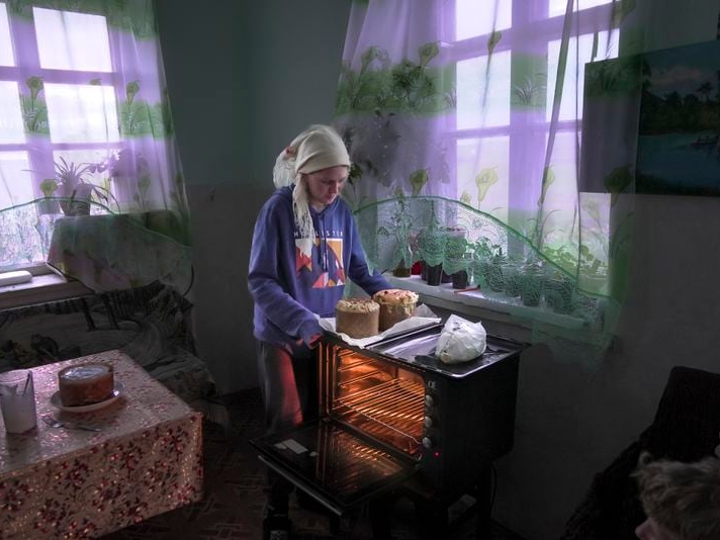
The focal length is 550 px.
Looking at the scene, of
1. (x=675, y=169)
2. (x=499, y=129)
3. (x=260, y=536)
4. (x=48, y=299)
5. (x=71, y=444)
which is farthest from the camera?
(x=48, y=299)

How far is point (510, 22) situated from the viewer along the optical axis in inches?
79.5

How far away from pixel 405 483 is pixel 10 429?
117 centimetres

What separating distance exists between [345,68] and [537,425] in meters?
1.82

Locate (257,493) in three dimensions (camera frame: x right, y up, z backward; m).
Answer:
(-0.53, -1.17, -2.87)

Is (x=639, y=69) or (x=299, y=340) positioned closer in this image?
(x=639, y=69)

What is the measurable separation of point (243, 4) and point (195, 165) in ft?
3.75

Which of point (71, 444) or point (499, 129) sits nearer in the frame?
point (71, 444)

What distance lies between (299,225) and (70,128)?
1697mm

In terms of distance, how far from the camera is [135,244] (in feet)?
11.0

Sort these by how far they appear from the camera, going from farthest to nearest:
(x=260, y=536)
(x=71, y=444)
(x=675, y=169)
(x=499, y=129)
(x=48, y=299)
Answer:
1. (x=48, y=299)
2. (x=260, y=536)
3. (x=499, y=129)
4. (x=675, y=169)
5. (x=71, y=444)

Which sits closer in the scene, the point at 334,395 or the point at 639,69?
the point at 639,69

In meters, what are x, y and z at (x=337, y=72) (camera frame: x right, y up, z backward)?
(-0.13, 1.12, -3.12)

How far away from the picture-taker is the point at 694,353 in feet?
6.00

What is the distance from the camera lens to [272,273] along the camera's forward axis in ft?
7.11

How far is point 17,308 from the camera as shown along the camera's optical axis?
3021 mm

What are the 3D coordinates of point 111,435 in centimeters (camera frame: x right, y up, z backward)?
(-67, -45, -149)

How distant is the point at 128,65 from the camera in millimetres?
3176

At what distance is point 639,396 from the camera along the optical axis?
6.53ft

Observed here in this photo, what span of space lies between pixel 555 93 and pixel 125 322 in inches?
106

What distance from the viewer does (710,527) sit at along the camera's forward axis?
1.01m

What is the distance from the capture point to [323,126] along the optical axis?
2.25m

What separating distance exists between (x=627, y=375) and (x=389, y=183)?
1241 millimetres
